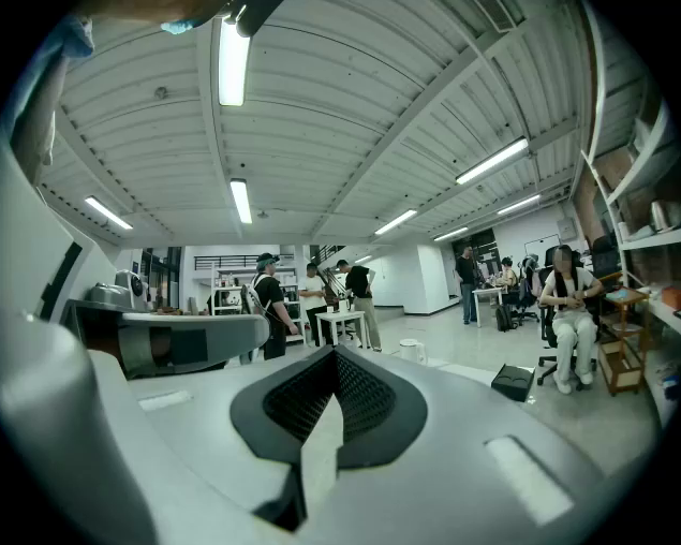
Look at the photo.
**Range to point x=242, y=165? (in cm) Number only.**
171.2

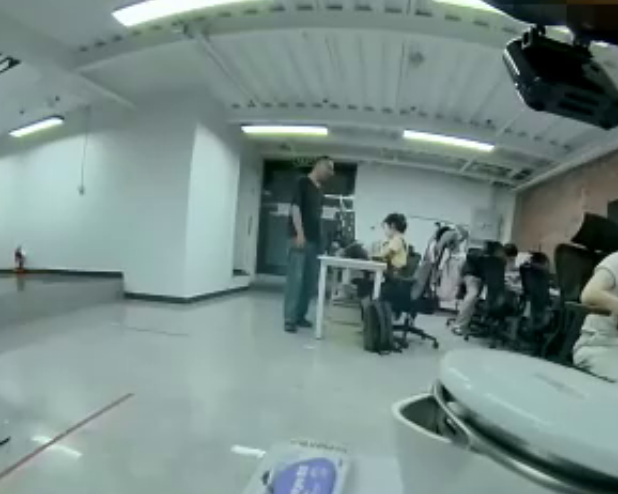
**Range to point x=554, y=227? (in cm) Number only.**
382.3

